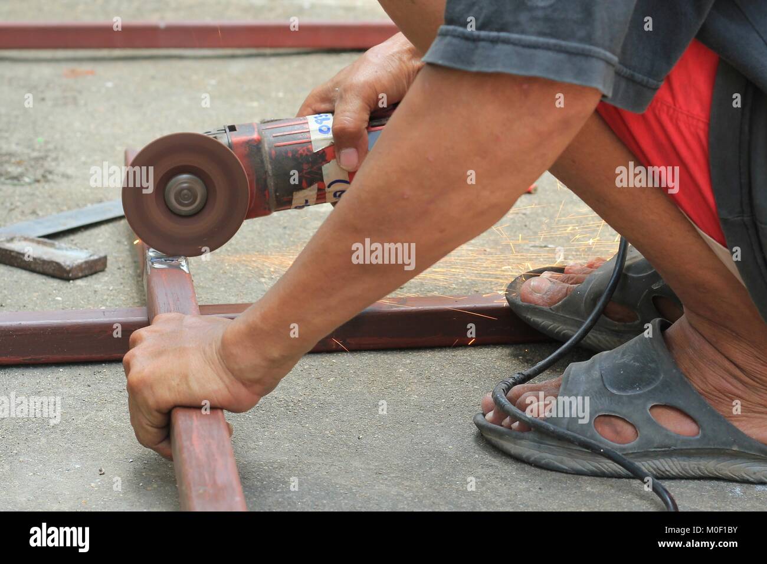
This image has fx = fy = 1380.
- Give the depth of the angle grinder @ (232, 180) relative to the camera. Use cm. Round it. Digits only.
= 116
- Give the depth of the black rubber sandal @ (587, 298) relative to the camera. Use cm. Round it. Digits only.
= 119
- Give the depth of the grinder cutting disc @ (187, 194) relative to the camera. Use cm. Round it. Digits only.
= 117
